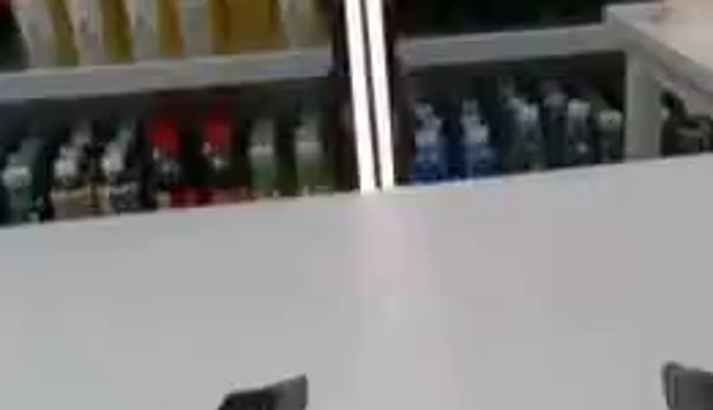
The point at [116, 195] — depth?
1.396 m
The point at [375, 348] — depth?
0.445 m
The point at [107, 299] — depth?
0.516 m
